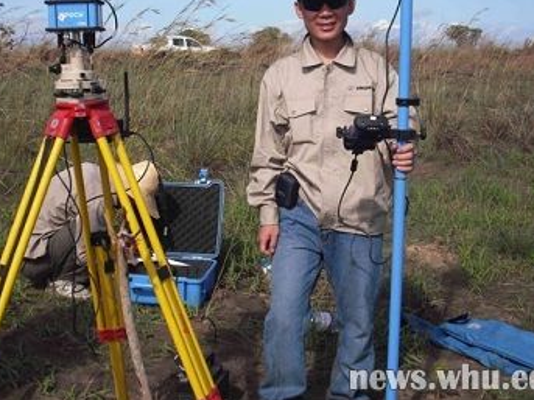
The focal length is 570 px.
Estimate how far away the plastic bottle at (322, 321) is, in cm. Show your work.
Endpoints: (310, 321), (334, 321)
True span ≈ 13.4 cm
Span in pixels = 334 - 310 = 24 px
Depth = focal length · true span / span in pixels = 570 · 13.4 / 24 = 318.2 cm
